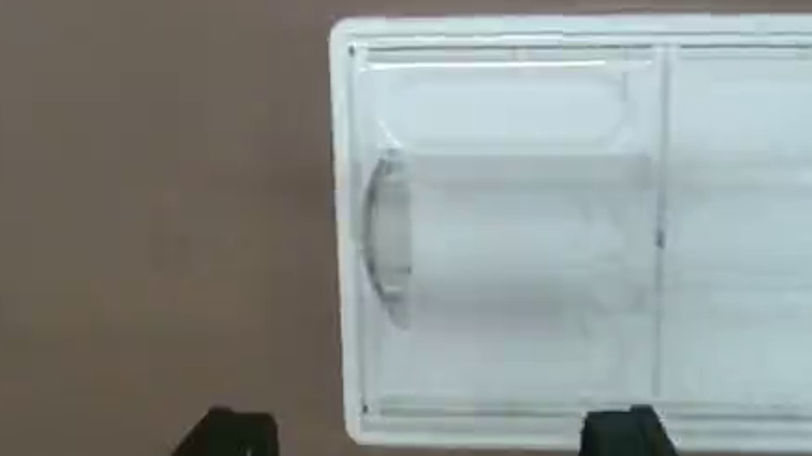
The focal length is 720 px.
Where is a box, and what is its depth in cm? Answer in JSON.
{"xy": [672, 233], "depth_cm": 45.6}
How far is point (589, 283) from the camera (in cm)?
46.5
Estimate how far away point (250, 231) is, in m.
0.486
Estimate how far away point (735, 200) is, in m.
0.450
